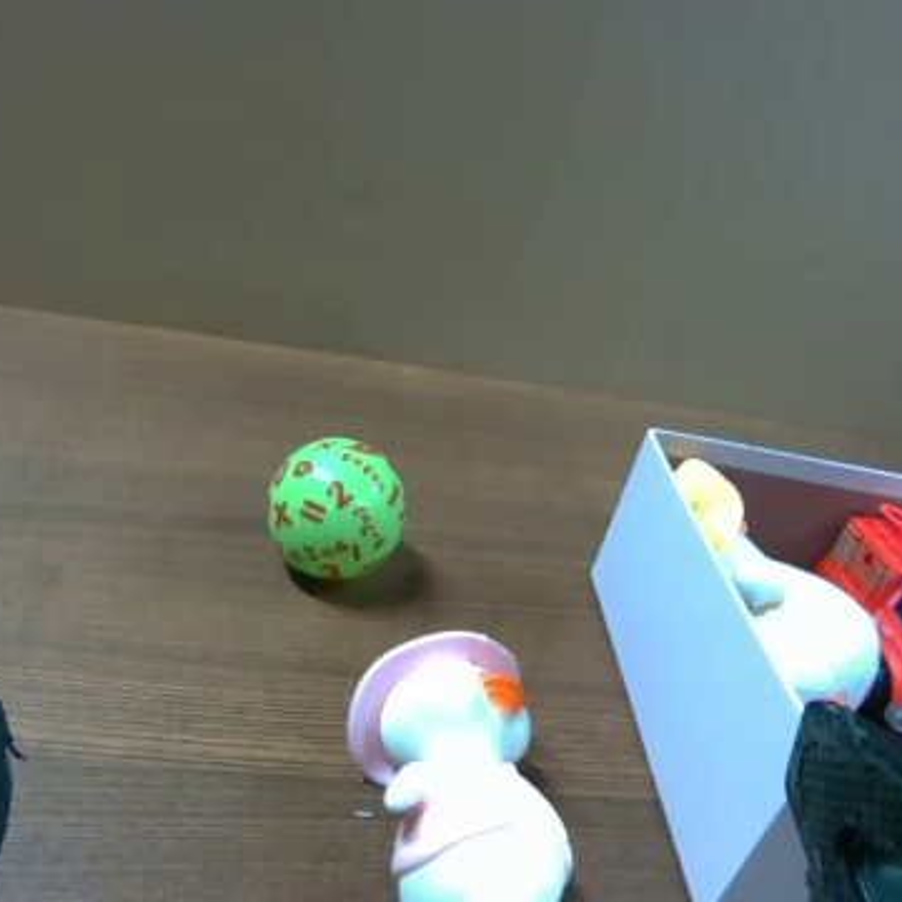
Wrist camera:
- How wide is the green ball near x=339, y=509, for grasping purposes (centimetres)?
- about 5.9 centimetres
